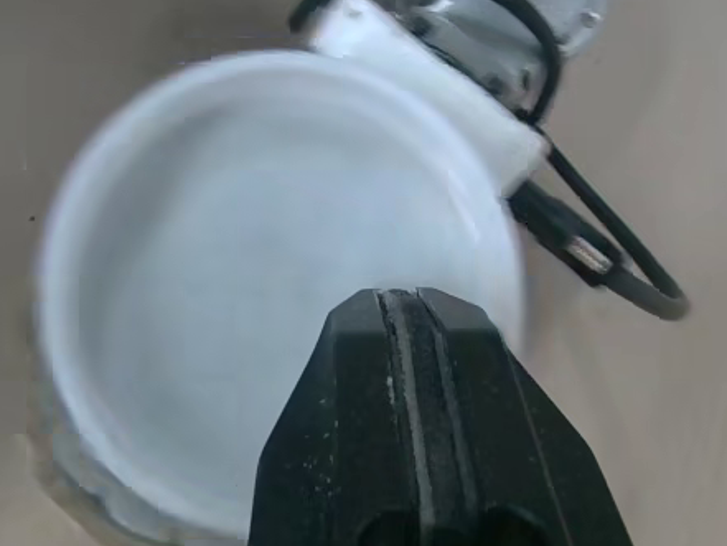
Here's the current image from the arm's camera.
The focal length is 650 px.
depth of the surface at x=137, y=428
9.4 centimetres
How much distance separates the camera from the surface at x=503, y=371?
7.1 centimetres
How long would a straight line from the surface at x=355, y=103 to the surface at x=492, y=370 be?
5.1 centimetres
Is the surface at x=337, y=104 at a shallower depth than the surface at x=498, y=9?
yes
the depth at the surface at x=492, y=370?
7.0 centimetres
